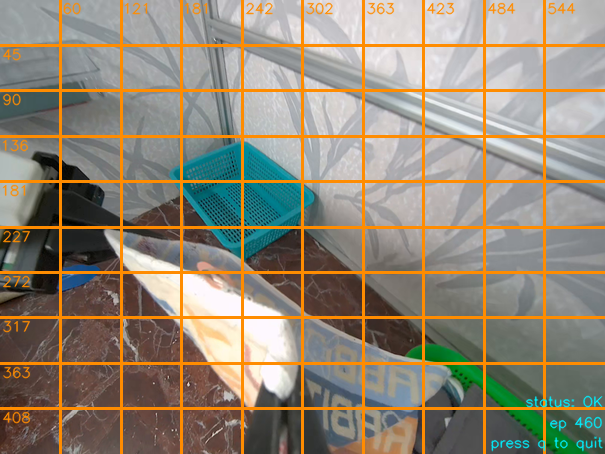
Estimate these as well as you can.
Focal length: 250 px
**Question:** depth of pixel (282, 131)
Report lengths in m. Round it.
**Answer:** 0.67m from the camera.

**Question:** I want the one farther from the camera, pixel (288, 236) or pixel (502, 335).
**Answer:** The more distant is pixel (288, 236).

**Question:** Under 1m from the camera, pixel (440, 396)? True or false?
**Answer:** True

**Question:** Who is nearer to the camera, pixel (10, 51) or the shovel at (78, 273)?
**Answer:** It's pixel (10, 51).

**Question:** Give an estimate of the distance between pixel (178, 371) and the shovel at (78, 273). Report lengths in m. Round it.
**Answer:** Around 0.36m, point to point.

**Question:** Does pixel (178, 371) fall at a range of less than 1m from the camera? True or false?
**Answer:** True

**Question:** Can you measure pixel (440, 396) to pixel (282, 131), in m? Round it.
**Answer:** Around 0.60m, point to point.

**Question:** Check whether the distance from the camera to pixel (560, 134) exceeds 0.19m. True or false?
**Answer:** True

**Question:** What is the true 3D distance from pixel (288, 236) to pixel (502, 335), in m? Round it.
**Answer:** It's about 0.47m.

